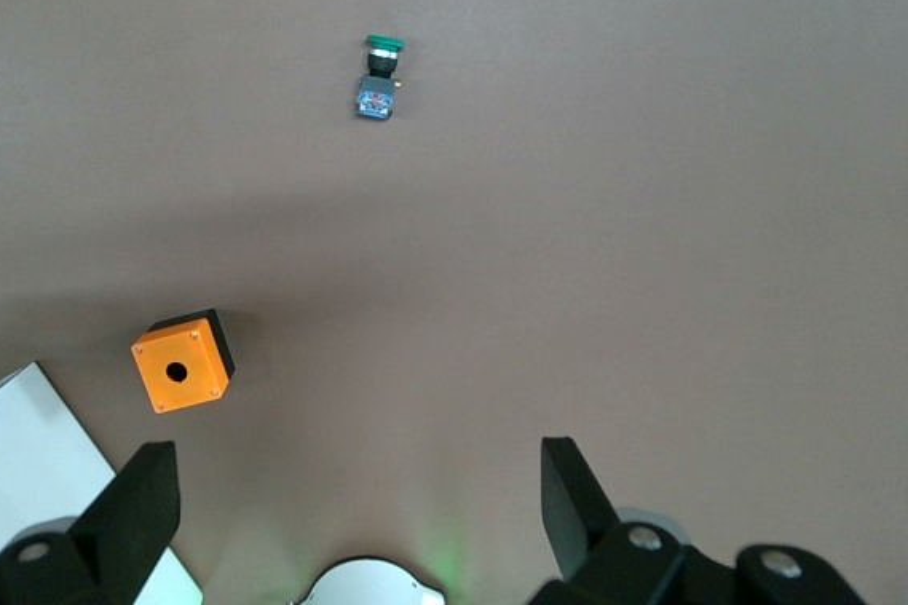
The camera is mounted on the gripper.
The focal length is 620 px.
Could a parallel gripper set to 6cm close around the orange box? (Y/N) N
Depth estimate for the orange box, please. 62.1cm
